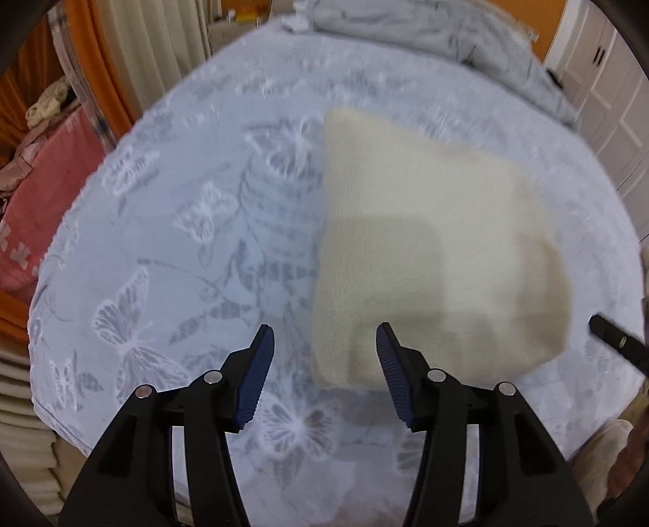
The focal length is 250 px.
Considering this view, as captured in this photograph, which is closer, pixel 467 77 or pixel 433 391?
pixel 433 391

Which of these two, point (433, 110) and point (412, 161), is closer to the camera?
point (412, 161)

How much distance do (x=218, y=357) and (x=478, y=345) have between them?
0.190m

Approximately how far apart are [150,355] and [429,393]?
215 mm

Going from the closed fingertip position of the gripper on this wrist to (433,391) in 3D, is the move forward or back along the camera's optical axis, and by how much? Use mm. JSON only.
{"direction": "back", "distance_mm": 63}

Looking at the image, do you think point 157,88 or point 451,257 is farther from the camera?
point 157,88

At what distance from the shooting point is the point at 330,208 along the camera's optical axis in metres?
0.171

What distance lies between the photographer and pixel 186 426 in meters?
0.051

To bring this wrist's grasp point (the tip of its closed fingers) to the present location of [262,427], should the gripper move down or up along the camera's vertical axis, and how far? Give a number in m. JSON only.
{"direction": "down", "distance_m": 0.090}

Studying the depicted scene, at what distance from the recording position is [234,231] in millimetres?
226

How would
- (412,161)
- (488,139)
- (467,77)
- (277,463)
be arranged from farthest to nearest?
1. (467,77)
2. (488,139)
3. (412,161)
4. (277,463)

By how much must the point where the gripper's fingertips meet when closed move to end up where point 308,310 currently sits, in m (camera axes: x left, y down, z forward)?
(0.013, 0.003, 0.069)

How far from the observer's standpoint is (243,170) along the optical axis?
26.2 centimetres

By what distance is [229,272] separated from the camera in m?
0.208

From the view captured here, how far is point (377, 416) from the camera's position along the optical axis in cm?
16.5

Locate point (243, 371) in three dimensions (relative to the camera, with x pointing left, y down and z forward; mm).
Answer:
(28, 38, 79)

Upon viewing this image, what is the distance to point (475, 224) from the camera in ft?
0.538

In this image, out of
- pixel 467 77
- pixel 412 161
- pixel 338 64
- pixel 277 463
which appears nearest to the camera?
pixel 277 463

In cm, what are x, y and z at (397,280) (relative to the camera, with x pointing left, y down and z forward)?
(-4.3, 1.0, 14.2)

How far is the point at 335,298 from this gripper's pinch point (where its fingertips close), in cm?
1.9

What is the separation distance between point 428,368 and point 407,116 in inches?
15.94

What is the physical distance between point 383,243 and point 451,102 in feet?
1.623

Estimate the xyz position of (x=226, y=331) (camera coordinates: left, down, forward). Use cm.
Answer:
(7.8, 5.5, 18.6)

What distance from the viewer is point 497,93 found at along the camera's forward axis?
544mm

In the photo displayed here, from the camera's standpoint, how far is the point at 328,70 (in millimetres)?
423

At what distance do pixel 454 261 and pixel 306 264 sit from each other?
0.398 ft

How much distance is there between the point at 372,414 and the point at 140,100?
4.819 feet
